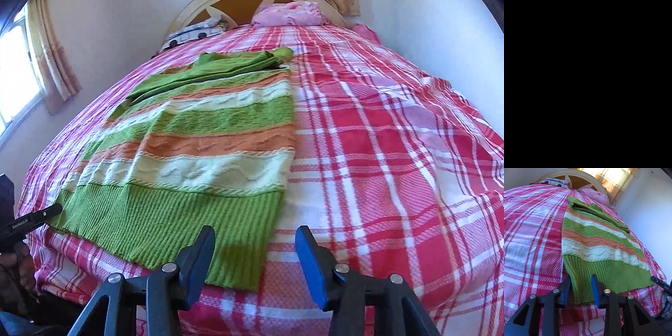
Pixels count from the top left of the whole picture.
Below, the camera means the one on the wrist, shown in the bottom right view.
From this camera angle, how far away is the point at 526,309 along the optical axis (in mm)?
39

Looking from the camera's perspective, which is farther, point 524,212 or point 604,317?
point 524,212

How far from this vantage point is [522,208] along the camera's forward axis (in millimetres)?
140

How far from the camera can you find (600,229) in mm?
237

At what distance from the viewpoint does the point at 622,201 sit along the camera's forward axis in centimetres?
170.6

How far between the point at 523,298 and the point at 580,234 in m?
0.166

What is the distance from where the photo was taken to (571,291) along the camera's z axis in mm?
87

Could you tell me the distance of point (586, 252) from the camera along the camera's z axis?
0.152m

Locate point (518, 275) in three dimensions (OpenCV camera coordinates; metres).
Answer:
(-0.094, 0.031, 0.072)

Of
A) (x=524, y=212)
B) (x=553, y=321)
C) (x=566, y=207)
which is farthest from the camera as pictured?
(x=566, y=207)

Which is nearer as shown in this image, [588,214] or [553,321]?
[553,321]

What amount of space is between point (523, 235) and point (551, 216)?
0.329ft

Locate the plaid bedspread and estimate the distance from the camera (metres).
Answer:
(519, 235), 0.096 metres

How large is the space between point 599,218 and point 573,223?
180mm

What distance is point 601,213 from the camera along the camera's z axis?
0.408 m

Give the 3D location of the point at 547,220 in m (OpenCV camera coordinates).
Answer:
(-0.091, -0.074, 0.156)

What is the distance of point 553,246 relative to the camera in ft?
0.406

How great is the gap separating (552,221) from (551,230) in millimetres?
37
